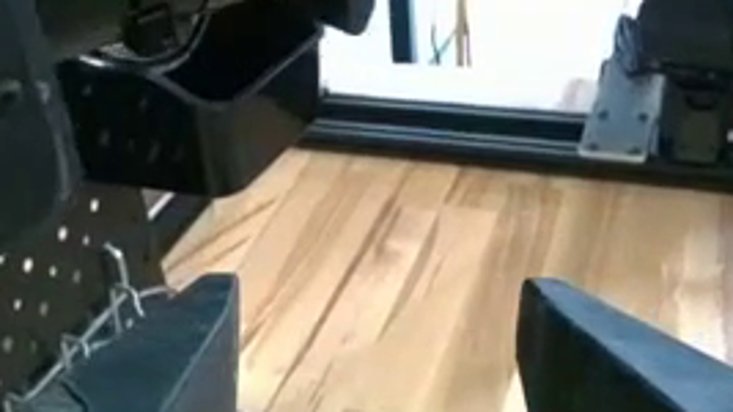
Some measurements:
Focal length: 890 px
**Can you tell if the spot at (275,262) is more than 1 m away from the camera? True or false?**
False.

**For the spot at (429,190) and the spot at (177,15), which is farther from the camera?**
spot at (429,190)

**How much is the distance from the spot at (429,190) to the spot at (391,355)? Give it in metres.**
0.194

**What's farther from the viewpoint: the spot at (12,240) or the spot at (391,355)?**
spot at (391,355)

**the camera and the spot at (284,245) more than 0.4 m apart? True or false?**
True.

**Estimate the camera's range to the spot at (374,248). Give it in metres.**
0.662

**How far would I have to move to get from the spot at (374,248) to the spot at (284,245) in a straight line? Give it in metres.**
0.069

